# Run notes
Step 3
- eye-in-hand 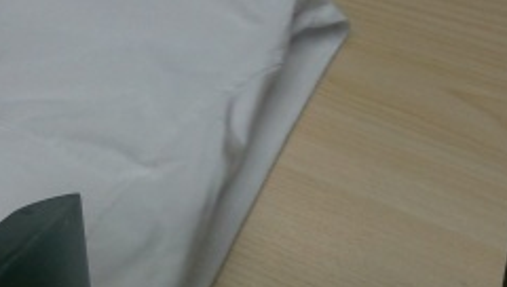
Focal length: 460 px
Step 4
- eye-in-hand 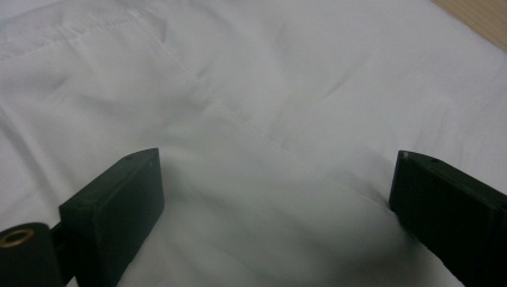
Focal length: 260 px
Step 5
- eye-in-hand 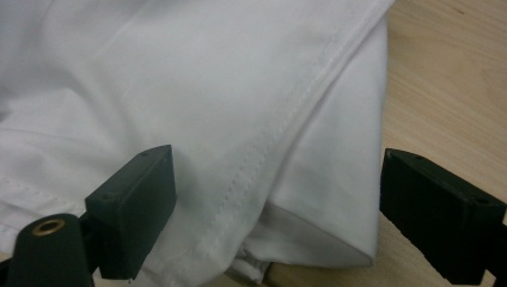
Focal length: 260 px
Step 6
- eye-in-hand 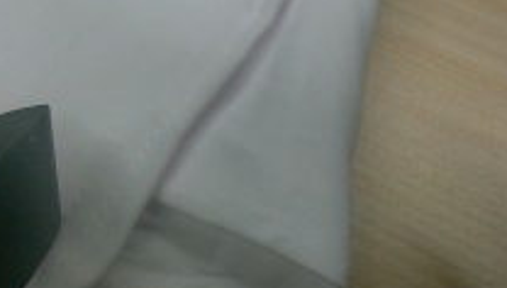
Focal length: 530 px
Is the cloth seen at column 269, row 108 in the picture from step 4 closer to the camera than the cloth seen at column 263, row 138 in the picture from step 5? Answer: No.
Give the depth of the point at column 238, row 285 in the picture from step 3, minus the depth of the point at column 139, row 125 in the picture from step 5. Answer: 4.8 centimeters.
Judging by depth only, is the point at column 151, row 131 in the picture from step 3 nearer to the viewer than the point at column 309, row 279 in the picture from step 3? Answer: No.
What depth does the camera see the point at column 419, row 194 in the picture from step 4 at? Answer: Approx. 8.2 centimeters.
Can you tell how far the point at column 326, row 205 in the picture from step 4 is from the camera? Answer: Approx. 11.5 centimeters.
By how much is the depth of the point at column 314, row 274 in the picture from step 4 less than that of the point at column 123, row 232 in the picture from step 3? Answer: 4.8 centimeters.
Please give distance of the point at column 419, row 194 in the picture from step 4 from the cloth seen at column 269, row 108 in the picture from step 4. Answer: Approx. 7.1 centimeters.
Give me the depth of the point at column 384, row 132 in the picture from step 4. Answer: Approx. 13.2 centimeters.
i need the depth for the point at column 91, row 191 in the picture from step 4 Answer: Approx. 6.1 centimeters.
